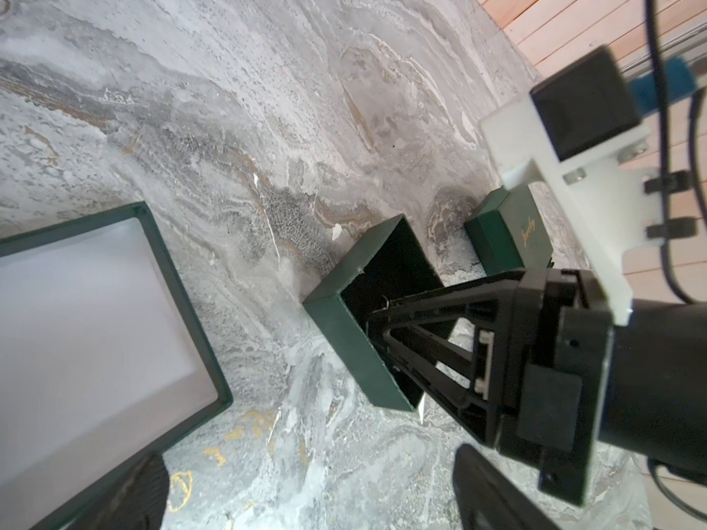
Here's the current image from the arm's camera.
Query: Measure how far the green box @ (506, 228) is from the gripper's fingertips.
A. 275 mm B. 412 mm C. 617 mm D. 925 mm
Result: A
